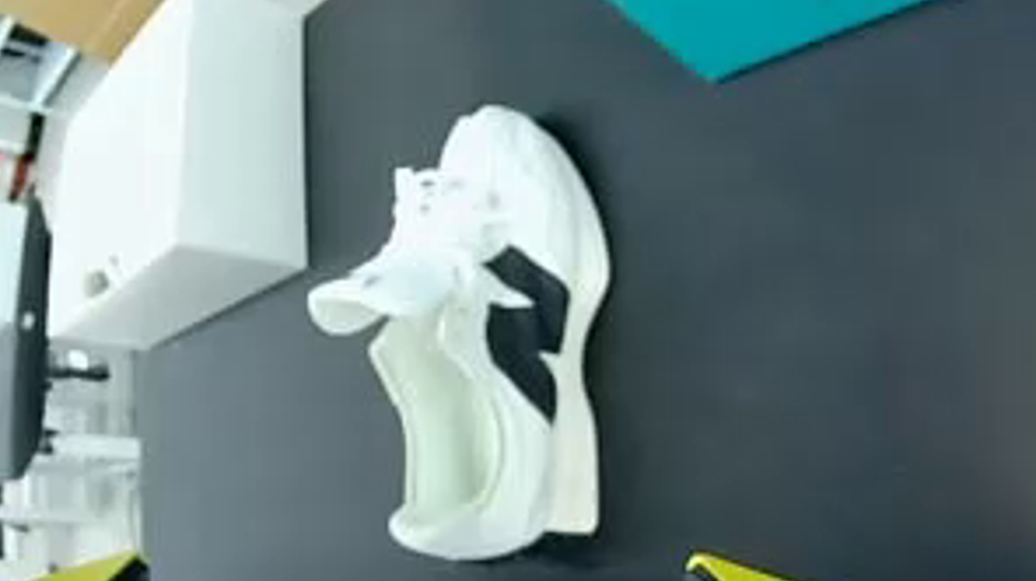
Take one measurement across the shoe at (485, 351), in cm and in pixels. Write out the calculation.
Real size ≈ 23.4 cm
Opposite edges: (420, 172), (551, 530)
Apparent size = sqrt((551 - 420)^2 + (530 - 172)^2) = 381 px
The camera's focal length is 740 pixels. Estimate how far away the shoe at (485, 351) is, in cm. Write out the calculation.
Depth = focal length * real size / apparent size = 740 * 23.4 / 381 = 45.4 cm
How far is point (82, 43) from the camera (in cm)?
360.3
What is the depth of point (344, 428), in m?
0.619
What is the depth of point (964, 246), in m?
0.298
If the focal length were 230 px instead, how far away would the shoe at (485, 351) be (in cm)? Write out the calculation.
Depth = focal length * real size / apparent size = 230 * 23.4 / 381 = 14.1 cm
